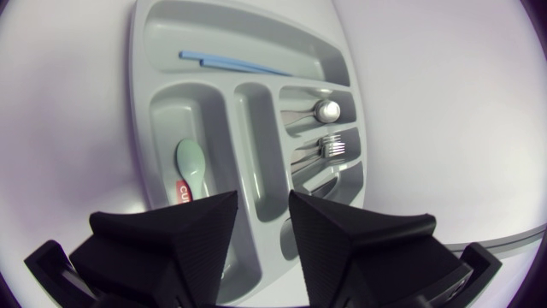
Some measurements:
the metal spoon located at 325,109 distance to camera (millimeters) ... 322
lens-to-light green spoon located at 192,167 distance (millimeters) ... 156
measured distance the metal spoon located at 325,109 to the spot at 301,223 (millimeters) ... 271
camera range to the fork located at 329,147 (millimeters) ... 327
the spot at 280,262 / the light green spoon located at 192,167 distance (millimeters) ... 126
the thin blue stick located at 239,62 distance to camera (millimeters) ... 202
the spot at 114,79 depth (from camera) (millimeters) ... 111
